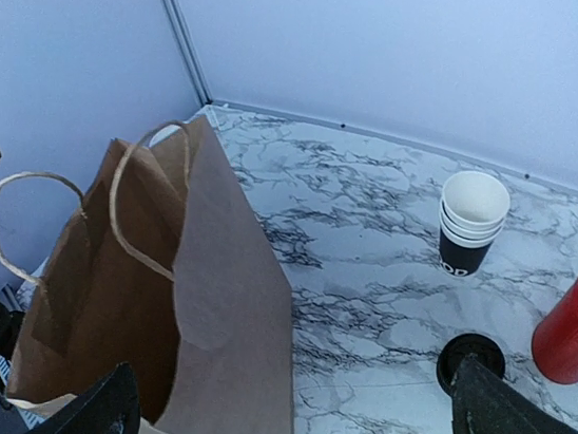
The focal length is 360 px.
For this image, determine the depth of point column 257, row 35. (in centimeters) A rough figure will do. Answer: Around 74 cm.
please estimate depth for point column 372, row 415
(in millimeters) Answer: It's about 392 mm away.
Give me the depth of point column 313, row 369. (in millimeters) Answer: The camera is 448 mm from point column 313, row 369.
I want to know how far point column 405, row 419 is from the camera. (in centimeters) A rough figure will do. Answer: About 38 cm.
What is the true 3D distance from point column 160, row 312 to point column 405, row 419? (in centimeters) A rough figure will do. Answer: Straight line: 31 cm.
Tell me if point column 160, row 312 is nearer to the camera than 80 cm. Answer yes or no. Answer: yes
